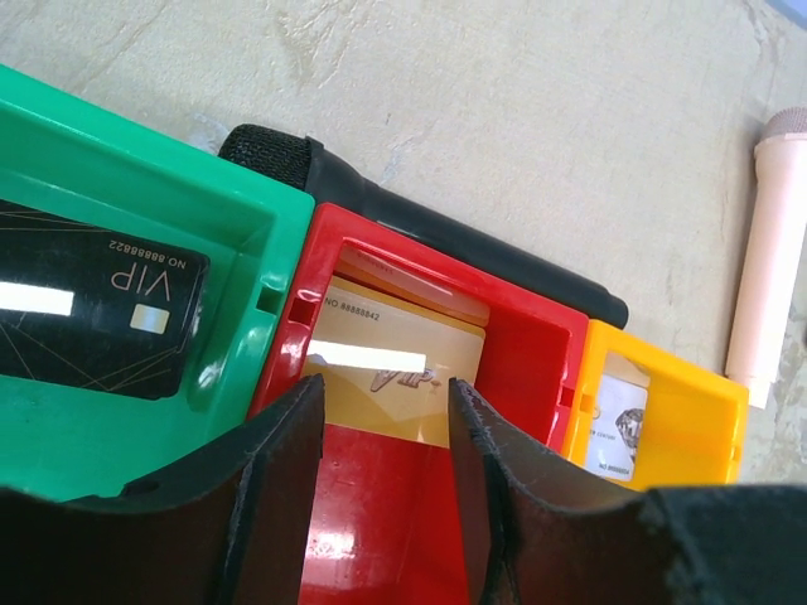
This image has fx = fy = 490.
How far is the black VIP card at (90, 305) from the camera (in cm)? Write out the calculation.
Actual size ≈ 5.3 cm
Edges: (77, 386), (104, 231)
Size in pixels = sqrt((104 - 77)^2 + (386 - 231)^2) = 157 px
Depth = focal length * actual size / size in pixels = 490 * 5.3 / 157 = 16.5 cm
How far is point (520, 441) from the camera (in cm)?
9.4
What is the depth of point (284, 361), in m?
0.14
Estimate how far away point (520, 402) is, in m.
0.21
